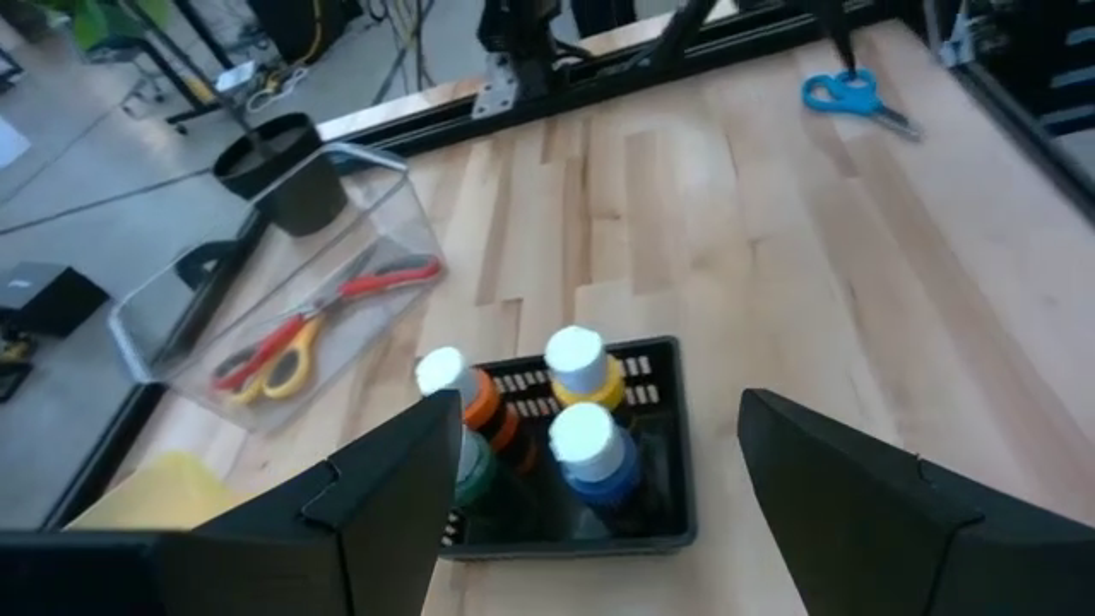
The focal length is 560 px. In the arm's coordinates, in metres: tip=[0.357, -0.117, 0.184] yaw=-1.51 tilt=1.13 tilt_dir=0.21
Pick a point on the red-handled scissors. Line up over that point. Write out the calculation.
Red-handled scissors: pixel (368, 284)
Spot straight below the gripper: below the image
Gap right in the image ≈ -0.216 m
Gap up in the image ≈ 0.260 m
Image right, in the arm's axes = (cos(yaw), sin(yaw)) = (cos(-1.51), sin(-1.51)) = (0.061, -0.998)
Image up, in the arm's axes = (-sin(yaw), cos(yaw)) = (0.998, 0.061)
Move = gap right × image right + gap up × image up = -0.216 × (0.061, -0.998) + 0.260 × (0.998, 0.061) = (0.246, 0.231) m
Goal = tip + move = (0.357, -0.117) + (0.246, 0.231) = (0.603, 0.114) m
Distance to move = √(0.246² + 0.231²) = 0.337 m
Lined up to begin with (within 0.02 m)? 0.337 ≥ 0.02, so no
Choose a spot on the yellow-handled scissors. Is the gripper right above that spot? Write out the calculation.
Yellow-handled scissors: pixel (276, 367)
Spot straight below the gripper: below the image
Gap right in the image ≈ -0.279 m
Gap up in the image ≈ 0.192 m
Image right, in the arm's axes = (cos(yaw), sin(yaw)) = (cos(-1.51), sin(-1.51)) = (0.061, -0.998)
Image up, in the arm's axes = (-sin(yaw), cos(yaw)) = (0.998, 0.061)
Move = gap right × image right + gap up × image up = -0.279 × (0.061, -0.998) + 0.192 × (0.998, 0.061) = (0.175, 0.290) m
Goal = tip + move = (0.357, -0.117) + (0.175, 0.290) = (0.532, 0.173) m
Distance to move = √(0.175² + 0.290²) = 0.339 m
Lined up (within 0.02 m)? 0.339 ≥ 0.02, so no
